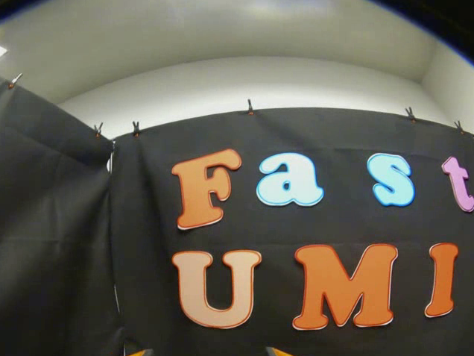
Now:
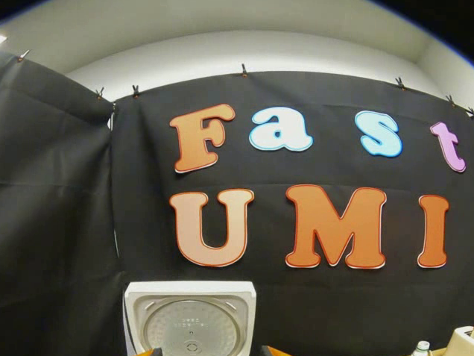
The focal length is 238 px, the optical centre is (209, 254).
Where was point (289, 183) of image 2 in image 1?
[298, 244]
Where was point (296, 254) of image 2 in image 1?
[304, 317]
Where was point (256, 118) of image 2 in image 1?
[263, 166]
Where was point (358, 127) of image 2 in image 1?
[371, 174]
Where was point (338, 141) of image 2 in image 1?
[350, 192]
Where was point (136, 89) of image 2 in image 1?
[137, 127]
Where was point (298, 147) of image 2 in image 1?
[308, 201]
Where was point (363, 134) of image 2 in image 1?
[375, 182]
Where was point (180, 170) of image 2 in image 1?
[183, 226]
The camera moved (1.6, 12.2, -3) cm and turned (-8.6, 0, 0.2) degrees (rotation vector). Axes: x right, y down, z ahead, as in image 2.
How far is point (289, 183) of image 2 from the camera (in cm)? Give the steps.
Same point in image 1: (298, 244)
Lens distortion: too large to triangulate
Depth ~ 77.3 cm
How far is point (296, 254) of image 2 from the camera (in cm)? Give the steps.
Same point in image 1: (304, 317)
Lens distortion: too large to triangulate
Depth ~ 78.6 cm
